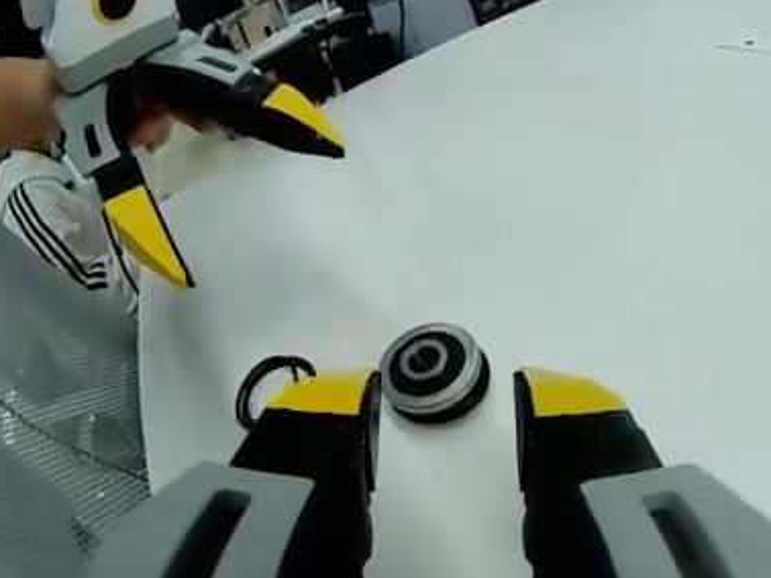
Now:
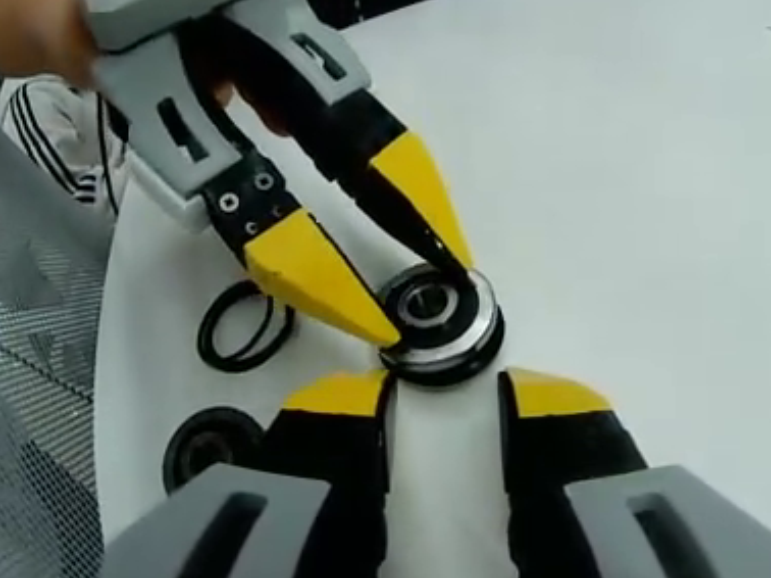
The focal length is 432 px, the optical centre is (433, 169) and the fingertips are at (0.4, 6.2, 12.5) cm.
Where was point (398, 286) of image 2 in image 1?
[400, 348]
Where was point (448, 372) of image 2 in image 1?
[446, 411]
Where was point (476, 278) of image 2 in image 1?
[459, 335]
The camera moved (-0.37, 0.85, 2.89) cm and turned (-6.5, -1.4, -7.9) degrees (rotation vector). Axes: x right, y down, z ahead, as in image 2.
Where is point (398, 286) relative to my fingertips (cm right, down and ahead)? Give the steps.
In image 1: (400, 348)
Lens distortion: small
Corrected for the turn = (400, 348) rotated by (6.5, 1.4, 7.9) degrees = (392, 288)
Parallax in x = 392 − 398 = -6 px, too small to triangulate
Depth ≈ 13.8 cm
Right of the camera ≈ -1.1 cm
Down from the camera ≈ 3.9 cm
From the fingertips = (right, down, depth) − fingertips = (-1.1, 3.9, 13.8) − (0.4, 6.2, 12.5) = (-1.5, -2.3, 1.3) cm
Between the fingers? no
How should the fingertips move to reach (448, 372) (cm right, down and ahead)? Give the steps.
In image 1: (446, 411)
Lens distortion: too large to triangulate
Depth ≈ 11.8 cm
Right of the camera ≈ 0.4 cm
Down from the camera ≈ 6.0 cm
From the fingertips = (right, down, depth) − fingertips = (0.4, 6.0, 11.8) − (0.4, 6.2, 12.5) = (0.0, -0.2, -0.7) cm
Between the fingers? yes
